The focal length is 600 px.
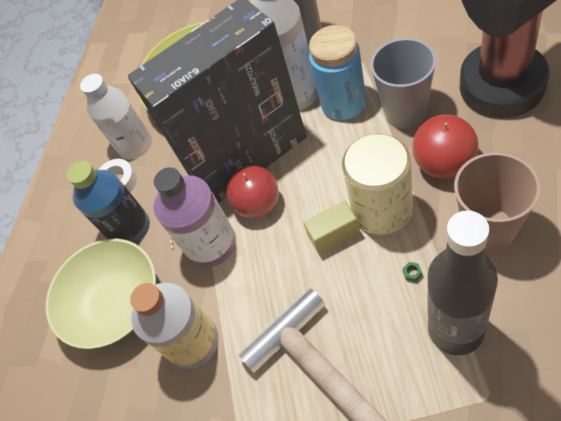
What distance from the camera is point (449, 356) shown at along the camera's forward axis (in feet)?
2.096

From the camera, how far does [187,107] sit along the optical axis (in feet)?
2.136

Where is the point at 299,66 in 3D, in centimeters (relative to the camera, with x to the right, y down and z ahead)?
(2.4, -18.6, 78.1)

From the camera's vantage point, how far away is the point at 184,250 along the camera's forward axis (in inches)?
28.47

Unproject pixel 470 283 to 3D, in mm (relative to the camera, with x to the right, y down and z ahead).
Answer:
(158, 60, 500)

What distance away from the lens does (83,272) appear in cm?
76.6

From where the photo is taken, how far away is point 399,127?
2.607ft

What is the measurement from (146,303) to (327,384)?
0.671 ft

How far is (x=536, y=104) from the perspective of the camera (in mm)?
763

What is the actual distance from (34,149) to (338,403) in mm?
1502

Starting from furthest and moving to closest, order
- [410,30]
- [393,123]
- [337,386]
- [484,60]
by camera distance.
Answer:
[410,30], [393,123], [484,60], [337,386]

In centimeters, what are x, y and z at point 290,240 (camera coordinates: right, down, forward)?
(1.3, 3.7, 74.8)

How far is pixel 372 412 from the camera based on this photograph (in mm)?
605

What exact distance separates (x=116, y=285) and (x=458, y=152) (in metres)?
0.448

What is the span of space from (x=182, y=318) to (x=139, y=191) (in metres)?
0.279

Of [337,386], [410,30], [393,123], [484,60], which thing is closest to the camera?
[337,386]

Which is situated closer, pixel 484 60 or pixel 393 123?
pixel 484 60

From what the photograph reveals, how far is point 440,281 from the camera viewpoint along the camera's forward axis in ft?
1.701

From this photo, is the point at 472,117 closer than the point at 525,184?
No

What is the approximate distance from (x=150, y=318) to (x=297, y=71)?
1.231ft

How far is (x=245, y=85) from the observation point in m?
0.683

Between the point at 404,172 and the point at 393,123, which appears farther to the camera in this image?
the point at 393,123

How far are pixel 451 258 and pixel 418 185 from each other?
0.909 ft
